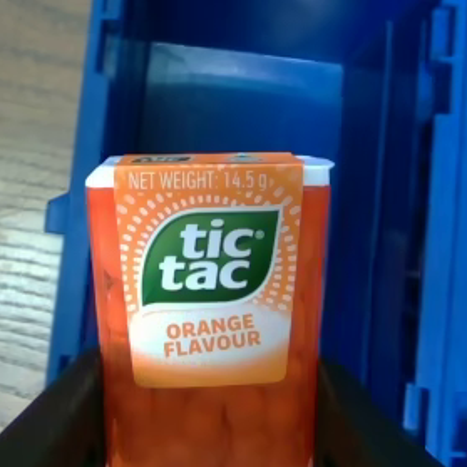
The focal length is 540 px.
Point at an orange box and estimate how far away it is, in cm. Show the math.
Location: (208, 220)
Opposite edges: (97, 319), (318, 319)
Size in the image = 318 - 97 = 221 px
Real size ≈ 3.4 cm
Depth = focal length · real size / size in the image = 540 · 3.4 / 221 = 8.3 cm
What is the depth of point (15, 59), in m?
0.22
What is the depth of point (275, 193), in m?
0.08
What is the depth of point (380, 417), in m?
0.07
